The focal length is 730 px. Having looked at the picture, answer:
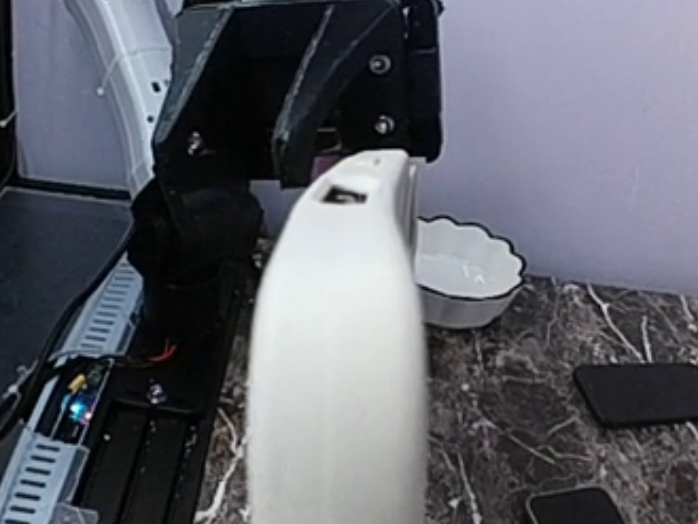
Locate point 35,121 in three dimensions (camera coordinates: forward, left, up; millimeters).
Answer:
(716, 334, 149)

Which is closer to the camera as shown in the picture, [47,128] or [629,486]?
[629,486]

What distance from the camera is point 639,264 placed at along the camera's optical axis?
0.800 m

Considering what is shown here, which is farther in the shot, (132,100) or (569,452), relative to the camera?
(569,452)

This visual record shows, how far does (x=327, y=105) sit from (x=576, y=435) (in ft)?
1.429

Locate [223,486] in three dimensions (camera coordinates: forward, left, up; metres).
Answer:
(0.462, 0.083, -0.149)

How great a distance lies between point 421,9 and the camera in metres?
0.251

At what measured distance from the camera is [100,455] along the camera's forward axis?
0.470 meters

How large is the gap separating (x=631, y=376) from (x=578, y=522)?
0.626ft

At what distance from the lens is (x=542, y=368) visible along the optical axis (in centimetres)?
62.0

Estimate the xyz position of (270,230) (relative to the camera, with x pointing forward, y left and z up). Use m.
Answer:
(0.721, 0.078, 0.032)

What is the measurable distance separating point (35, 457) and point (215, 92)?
32.8 cm

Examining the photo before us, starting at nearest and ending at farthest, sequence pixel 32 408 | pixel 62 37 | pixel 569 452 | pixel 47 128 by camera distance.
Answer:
pixel 32 408 < pixel 569 452 < pixel 62 37 < pixel 47 128

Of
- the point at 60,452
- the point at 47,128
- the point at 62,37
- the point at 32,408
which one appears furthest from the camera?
the point at 47,128

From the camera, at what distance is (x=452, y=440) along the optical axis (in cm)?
53.2

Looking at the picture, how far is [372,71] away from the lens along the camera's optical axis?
23.9cm

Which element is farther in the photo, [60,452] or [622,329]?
[622,329]

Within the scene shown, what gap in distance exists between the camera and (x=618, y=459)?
1.753 feet

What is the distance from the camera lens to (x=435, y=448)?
0.522 meters

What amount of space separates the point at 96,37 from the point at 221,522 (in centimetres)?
36.5

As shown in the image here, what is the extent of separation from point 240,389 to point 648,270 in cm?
51.3

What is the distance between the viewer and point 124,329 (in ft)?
1.884

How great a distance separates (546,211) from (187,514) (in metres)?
0.500
